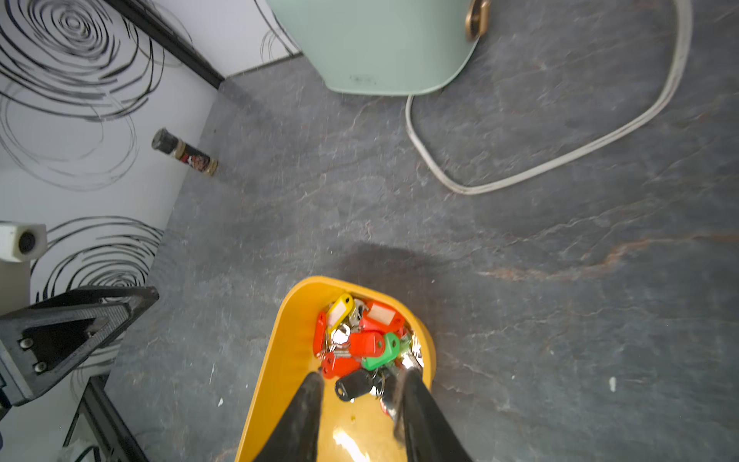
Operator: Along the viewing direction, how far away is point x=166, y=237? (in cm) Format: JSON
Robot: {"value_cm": 58.5}
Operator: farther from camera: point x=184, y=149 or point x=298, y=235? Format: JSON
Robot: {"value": "point x=184, y=149"}
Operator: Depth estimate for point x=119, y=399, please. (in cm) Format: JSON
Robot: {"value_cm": 50.1}
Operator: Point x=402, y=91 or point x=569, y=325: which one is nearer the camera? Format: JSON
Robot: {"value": "point x=569, y=325"}
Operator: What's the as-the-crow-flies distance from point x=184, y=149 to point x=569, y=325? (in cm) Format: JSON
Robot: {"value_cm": 62.8}
